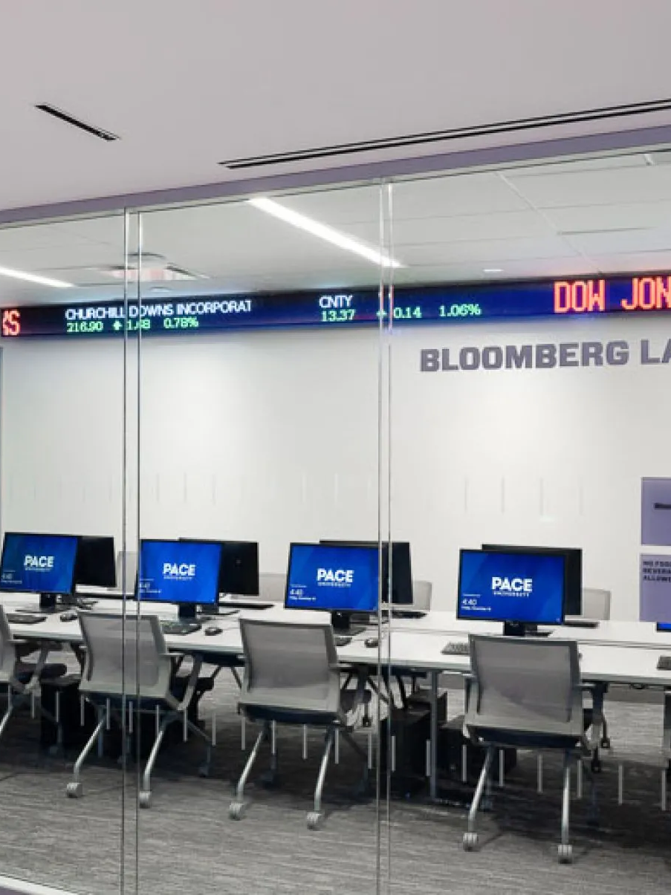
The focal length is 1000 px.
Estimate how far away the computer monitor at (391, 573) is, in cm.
339.3
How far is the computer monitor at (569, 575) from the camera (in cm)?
325.8
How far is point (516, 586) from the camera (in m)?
3.346
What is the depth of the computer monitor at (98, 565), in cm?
407.8
